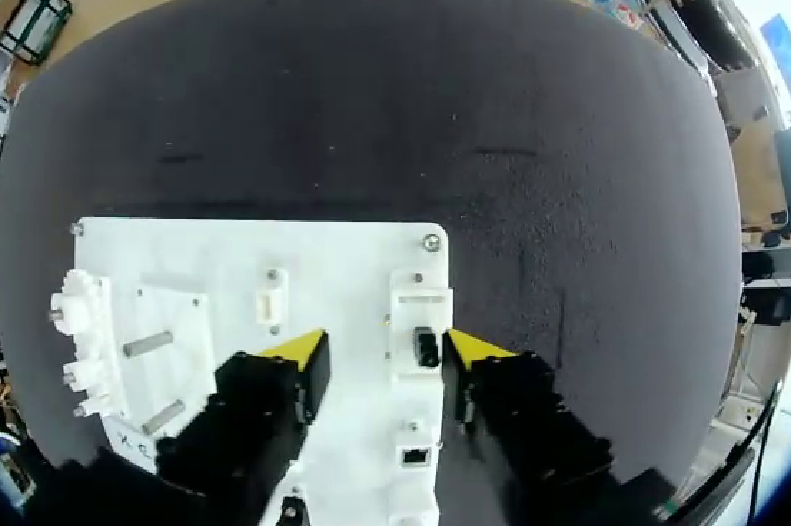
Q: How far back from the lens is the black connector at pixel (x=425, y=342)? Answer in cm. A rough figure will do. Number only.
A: 12
